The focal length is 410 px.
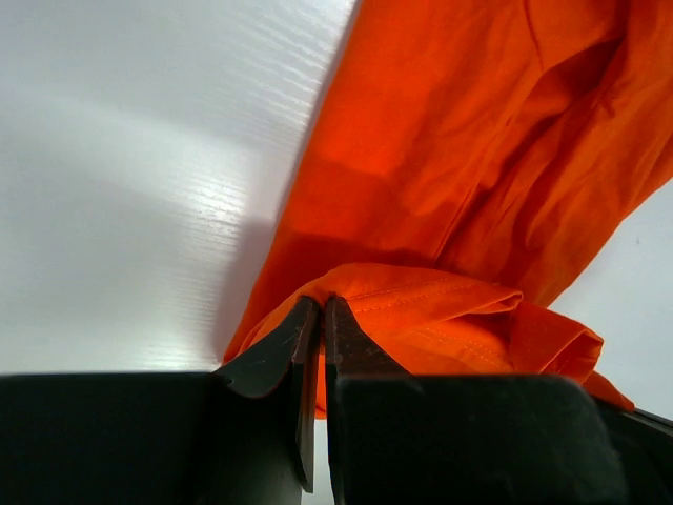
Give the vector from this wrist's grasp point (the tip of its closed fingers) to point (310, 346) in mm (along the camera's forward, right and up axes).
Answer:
(-43, -2, -7)

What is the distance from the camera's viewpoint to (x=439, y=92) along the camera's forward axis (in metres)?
0.19

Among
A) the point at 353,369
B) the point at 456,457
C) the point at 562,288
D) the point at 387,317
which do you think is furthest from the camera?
the point at 562,288

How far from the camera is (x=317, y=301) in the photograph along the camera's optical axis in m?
0.14

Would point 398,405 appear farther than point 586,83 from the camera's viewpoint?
No

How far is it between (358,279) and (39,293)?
0.15 metres

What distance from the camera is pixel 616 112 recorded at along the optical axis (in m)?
0.20

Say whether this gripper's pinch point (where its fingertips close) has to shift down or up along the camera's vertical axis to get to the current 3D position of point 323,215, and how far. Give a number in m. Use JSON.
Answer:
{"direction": "up", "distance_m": 0.038}

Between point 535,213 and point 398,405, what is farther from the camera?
point 535,213

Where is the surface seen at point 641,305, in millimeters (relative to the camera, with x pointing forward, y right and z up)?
(337, 251, -39)

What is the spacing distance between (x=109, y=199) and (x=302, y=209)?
8.6cm

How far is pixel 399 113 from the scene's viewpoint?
188mm

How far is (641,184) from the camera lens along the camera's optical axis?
229 mm

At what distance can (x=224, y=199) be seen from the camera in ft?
0.64

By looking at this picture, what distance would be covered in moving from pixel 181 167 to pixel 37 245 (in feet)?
0.24

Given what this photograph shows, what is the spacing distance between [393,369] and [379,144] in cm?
13.6

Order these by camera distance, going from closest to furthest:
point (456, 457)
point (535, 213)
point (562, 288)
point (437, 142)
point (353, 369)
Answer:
point (456, 457), point (353, 369), point (437, 142), point (535, 213), point (562, 288)

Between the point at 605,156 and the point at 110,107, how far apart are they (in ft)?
0.78

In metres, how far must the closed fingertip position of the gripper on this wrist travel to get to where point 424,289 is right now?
0.06

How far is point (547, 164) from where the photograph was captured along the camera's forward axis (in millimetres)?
221

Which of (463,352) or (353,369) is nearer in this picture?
(353,369)

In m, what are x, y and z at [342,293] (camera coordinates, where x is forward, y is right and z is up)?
(0.161, 0.001, -0.013)

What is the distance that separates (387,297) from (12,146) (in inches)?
6.34

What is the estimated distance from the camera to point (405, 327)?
180 millimetres

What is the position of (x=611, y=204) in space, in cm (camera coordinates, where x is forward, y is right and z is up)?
(23.4, 15.7, 3.1)

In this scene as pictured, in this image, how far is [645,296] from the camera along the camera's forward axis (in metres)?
0.33

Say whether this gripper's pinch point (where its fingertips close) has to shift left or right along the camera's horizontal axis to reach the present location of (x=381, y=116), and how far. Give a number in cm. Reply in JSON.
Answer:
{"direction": "right", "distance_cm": 2.5}
